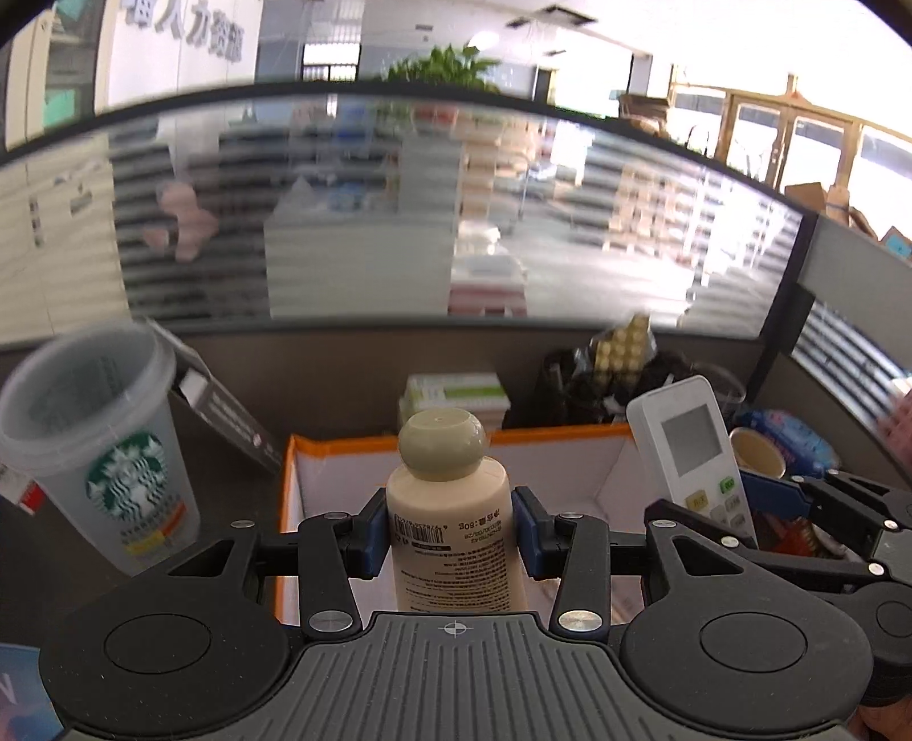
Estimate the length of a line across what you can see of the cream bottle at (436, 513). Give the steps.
Actual size ≈ 3.5 cm
Endpoints: (390, 518), (512, 506)
Apparent size = √((512 - 390)² + (518 - 506)²) = 123 px
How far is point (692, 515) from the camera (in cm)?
14.7
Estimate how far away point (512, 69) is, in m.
4.036
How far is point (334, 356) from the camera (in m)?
0.395
